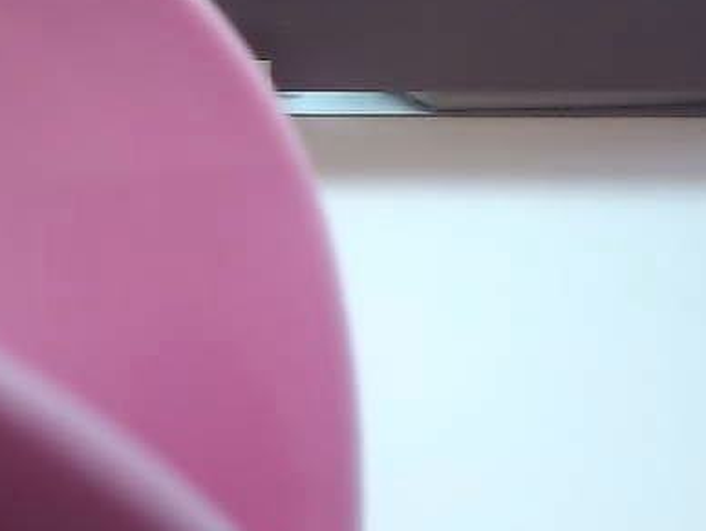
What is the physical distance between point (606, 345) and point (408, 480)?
0.392 feet

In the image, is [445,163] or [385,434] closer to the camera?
[385,434]

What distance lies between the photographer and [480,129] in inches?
22.67

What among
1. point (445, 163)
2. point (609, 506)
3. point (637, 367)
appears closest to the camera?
point (609, 506)

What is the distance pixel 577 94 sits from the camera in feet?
1.892

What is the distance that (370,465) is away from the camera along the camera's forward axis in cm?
30.3

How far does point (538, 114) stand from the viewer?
1.951 ft

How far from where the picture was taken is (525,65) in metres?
0.562

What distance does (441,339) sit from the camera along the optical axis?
1.206ft

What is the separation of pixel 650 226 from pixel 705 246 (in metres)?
0.029

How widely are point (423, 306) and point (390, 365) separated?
4.7cm

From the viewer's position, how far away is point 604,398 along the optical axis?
337 mm

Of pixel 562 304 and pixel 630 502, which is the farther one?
pixel 562 304

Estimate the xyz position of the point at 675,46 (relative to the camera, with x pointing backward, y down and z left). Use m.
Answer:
(-0.556, -0.143, -0.210)

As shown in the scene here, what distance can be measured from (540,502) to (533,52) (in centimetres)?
35.0

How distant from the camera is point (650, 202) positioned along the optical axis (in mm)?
481

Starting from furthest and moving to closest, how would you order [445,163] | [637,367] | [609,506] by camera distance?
[445,163], [637,367], [609,506]

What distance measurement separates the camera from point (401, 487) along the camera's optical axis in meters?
0.295

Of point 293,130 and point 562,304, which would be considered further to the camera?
point 293,130

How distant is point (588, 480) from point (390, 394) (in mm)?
78

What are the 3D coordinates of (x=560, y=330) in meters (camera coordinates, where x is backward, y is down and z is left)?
(-0.376, 0.028, -0.090)

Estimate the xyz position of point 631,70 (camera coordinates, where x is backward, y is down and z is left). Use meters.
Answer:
(-0.566, -0.130, -0.185)

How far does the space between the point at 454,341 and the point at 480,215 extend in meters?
0.120
